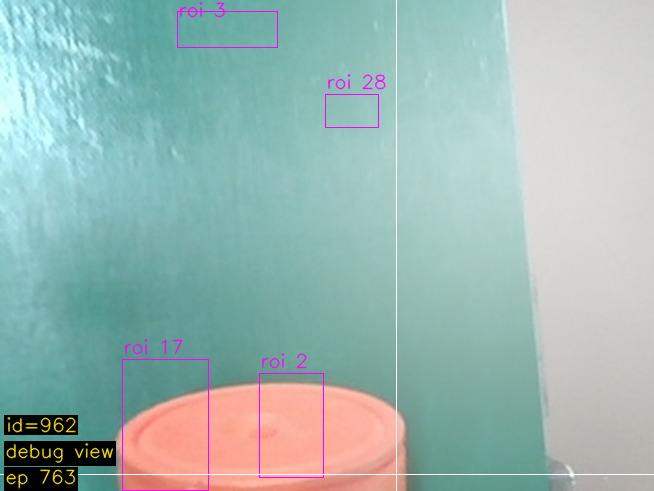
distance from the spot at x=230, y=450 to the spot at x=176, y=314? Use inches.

2.2 in

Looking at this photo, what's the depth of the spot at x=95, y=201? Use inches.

6.4 in

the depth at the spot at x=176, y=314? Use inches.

6.5 in

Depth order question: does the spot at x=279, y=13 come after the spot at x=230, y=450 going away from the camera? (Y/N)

Y

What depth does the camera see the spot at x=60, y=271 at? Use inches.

6.4 in

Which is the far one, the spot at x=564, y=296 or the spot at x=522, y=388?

the spot at x=564, y=296

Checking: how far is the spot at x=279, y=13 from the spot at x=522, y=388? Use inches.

3.7 in

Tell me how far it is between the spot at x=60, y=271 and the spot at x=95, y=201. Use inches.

0.6 in

